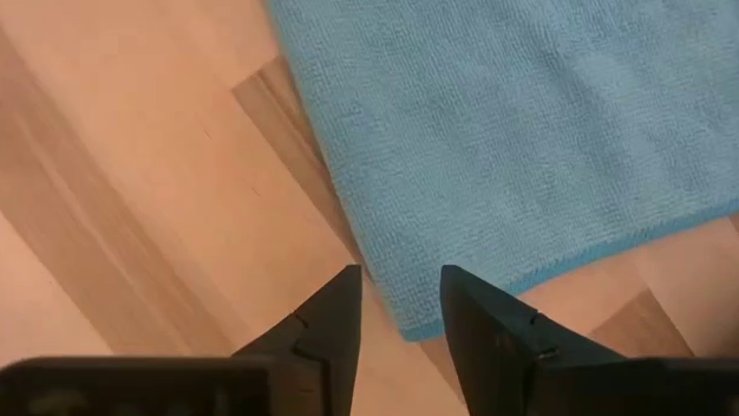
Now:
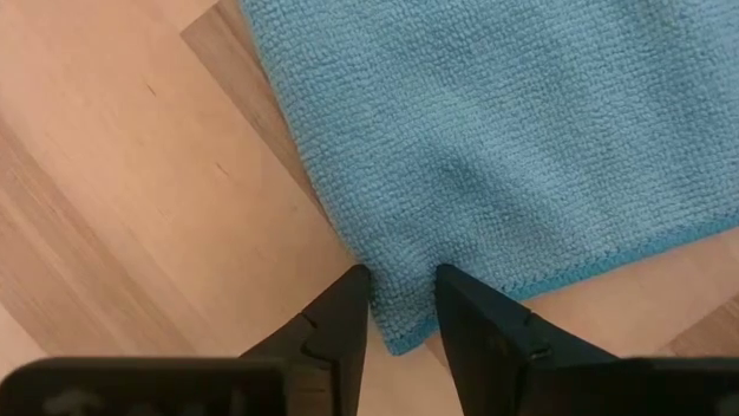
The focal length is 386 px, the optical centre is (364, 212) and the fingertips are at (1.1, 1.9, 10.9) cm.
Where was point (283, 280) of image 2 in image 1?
[300, 282]
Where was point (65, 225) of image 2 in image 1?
[127, 232]
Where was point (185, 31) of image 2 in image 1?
[235, 88]
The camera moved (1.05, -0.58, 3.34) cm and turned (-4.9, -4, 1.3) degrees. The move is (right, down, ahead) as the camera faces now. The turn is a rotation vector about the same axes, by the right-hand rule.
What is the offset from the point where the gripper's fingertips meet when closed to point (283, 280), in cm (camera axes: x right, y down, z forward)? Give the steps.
Match in image 1: (300, 282)
Lens distortion: small
With the camera's turn undone = (300, 282) rotated by (4.9, 4, -1.3) degrees = (329, 249)
Parallax in x = 329 − 283 = 46 px
Pixels from centre = 329 − 364 = -35 px
Depth = (focal length × move right − pixels from centre × move ahead) ÷ parallax = (386 × 1.05 − (-35) × 3.34) ÷ 46 = (405.3 − (-116.9)) ÷ 46 = 522.2 ÷ 46 = 11.4 cm
Right of the camera = (x − centre x) × depth ÷ focal length = (283 − 364) × 11.4 ÷ 386 = -2.4 cm
Down from the camera = (y − centre y) × depth ÷ focal length = (280 − 212) × 11.4 ÷ 386 = 2.0 cm
Offset = (right, down, depth) − fingertips = (-2.4, 2.0, 11.4) − (1.1, 1.9, 10.9) = (-3.5, 0.1, 0.5) cm
Between the fingers? maybe
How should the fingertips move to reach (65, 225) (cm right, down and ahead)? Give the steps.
Match in image 1: (127, 232)
Lens distortion: small
With the camera's turn undone = (127, 232) rotated by (4.9, 4, -1.3) degrees = (163, 204)
Parallax in x = 163 − 65 = 98 px
Pixels from centre = 163 − 364 = -201 px
Depth = (focal length × move right − pixels from centre × move ahead) ÷ parallax = (386 × 1.05 − (-201) × 3.34) ÷ 98 = (405.3 − (-671.34)) ÷ 98 = 1076.64 ÷ 98 = 11.0 cm
Right of the camera ≈ -8.7 cm
Down from the camera ≈ 0.4 cm
Offset = (right, down, depth) − fingertips = (-8.7, 0.4, 11.0) − (1.1, 1.9, 10.9) = (-9.8, -1.5, 0.1) cm
Between the fingers? no
